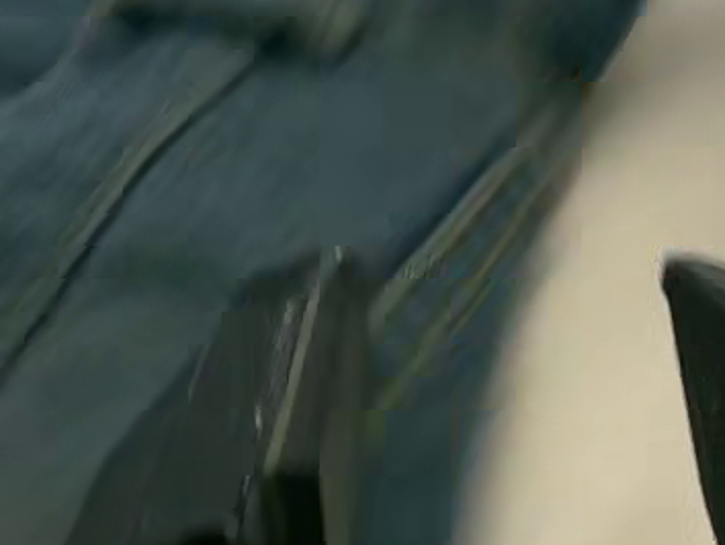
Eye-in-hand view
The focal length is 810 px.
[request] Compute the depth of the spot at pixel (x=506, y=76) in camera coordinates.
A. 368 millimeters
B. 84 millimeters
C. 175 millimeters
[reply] C. 175 millimeters
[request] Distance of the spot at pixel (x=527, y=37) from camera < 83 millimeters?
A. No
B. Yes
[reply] A. No
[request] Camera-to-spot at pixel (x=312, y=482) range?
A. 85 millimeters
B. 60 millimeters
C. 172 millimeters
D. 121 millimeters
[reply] B. 60 millimeters
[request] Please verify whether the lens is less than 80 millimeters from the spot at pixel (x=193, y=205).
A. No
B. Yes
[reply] A. No
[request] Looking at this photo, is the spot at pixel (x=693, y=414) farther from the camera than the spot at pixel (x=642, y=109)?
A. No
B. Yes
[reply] A. No
